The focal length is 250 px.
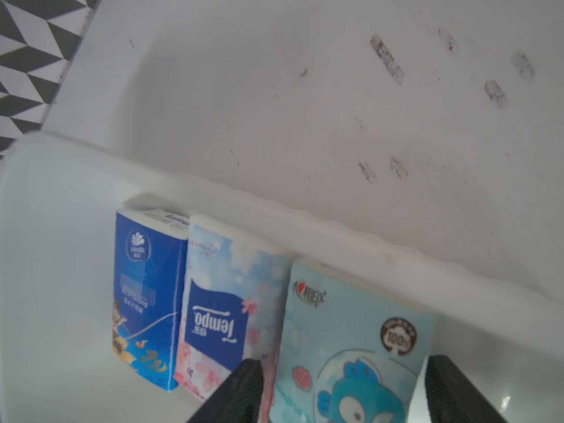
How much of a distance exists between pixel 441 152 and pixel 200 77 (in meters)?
0.132

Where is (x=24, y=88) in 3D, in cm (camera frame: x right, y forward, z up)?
(-19.9, 24.0, 9.0)

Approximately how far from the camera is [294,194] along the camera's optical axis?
12.6cm

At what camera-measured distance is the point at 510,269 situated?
8.0 cm

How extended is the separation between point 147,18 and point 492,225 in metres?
0.210

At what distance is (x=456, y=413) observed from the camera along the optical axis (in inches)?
2.39

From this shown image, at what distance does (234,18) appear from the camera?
5.53 inches

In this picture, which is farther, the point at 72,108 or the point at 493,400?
the point at 72,108

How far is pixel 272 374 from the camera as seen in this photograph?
93mm

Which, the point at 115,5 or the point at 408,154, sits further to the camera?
the point at 115,5

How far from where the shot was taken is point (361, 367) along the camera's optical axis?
7.1 cm

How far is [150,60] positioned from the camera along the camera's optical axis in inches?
6.70

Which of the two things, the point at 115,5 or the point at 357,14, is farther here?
the point at 115,5

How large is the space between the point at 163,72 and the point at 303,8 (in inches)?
3.59

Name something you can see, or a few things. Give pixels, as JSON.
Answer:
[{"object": "storage box", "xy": [221, 198]}]

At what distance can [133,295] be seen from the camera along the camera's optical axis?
131 millimetres

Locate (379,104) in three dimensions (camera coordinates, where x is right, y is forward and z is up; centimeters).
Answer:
(4.2, 10.4, 4.2)

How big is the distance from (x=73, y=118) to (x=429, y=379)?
0.267m
